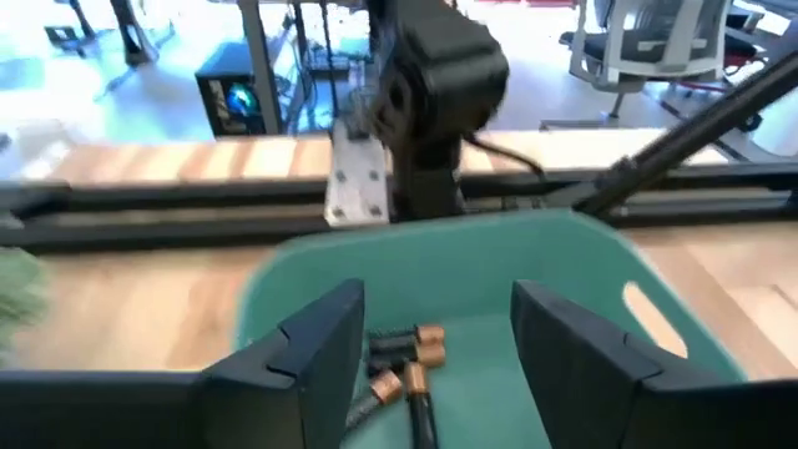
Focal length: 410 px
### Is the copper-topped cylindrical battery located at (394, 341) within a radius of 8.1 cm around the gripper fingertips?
nope

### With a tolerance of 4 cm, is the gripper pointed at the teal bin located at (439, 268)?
nope

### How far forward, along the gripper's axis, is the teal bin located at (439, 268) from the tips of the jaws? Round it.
Something like 13 cm.

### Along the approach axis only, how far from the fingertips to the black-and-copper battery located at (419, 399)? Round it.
Estimated 8 cm.

